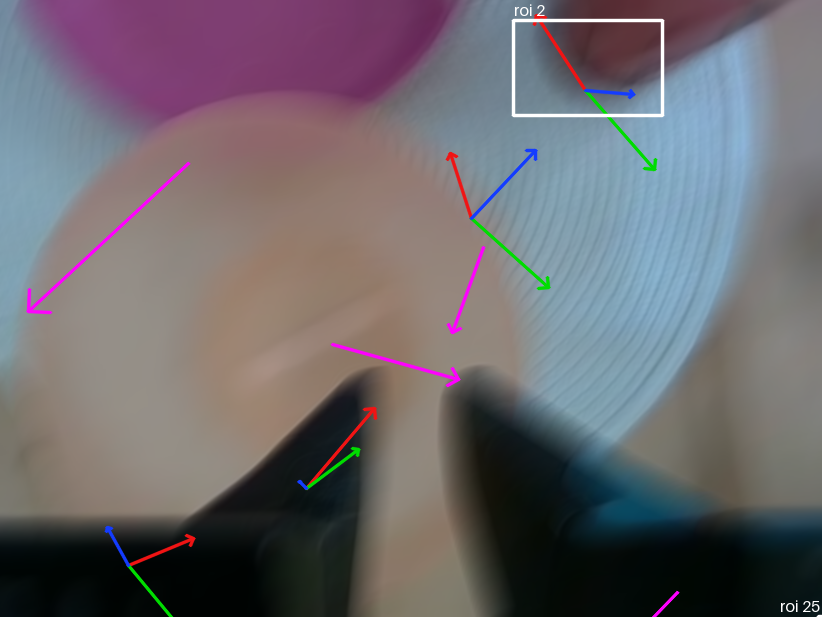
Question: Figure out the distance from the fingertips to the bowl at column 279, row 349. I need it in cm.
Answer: 13.8 centimeters from the fingertips.

